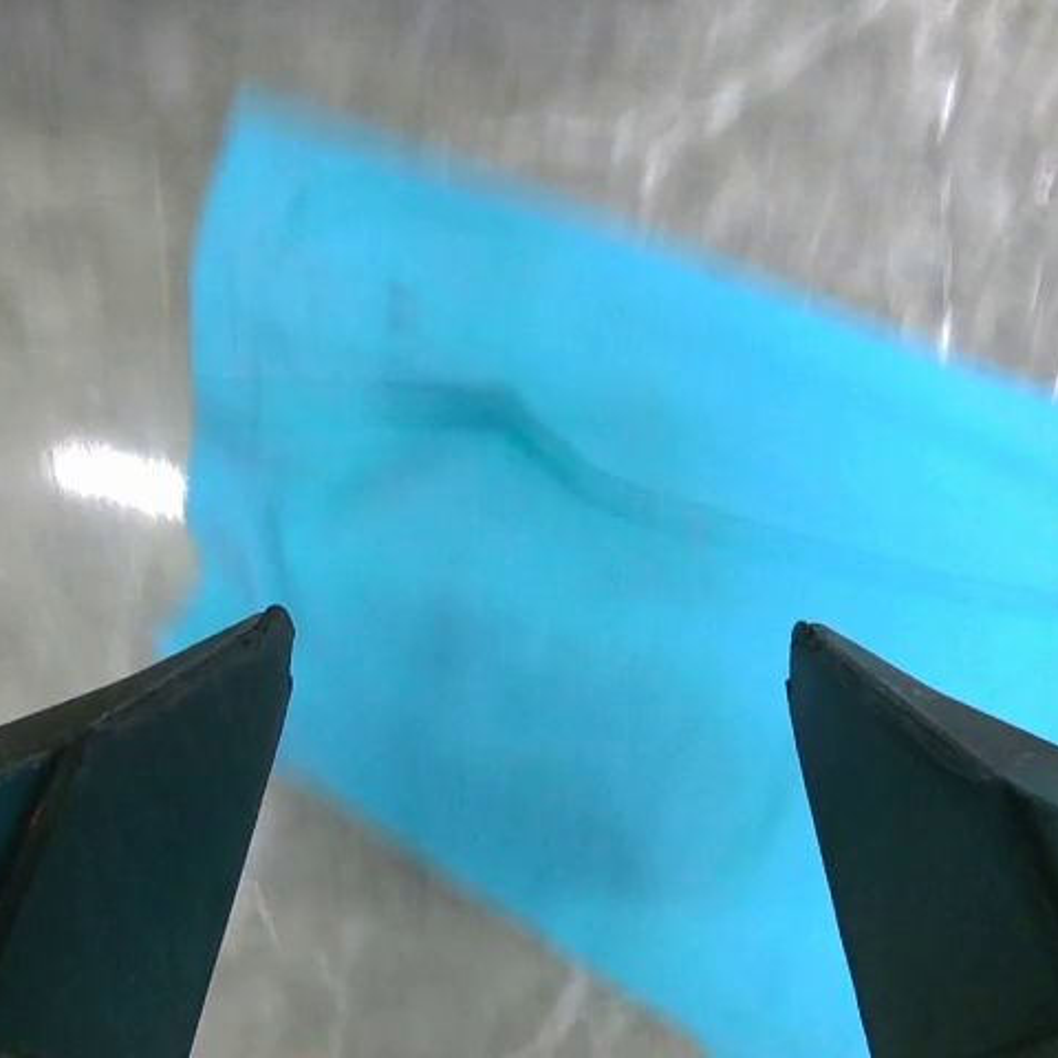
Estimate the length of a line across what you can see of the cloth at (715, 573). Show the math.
True span ≈ 25.8 cm
Edge pixels: (572, 953), (815, 309)
Apparent span = sqrt((815 - 572)^2 + (953 - 309)^2) = 688 px
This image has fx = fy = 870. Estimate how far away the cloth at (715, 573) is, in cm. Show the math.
Depth = focal length * true span / apparent span = 870 * 25.8 / 688 = 32.6 cm
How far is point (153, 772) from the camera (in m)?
0.101
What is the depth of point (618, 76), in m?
0.324
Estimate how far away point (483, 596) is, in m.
0.297
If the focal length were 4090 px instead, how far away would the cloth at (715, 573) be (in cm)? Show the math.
Depth = focal length * true span / apparent span = 4090 * 25.8 / 688 = 153.4 cm
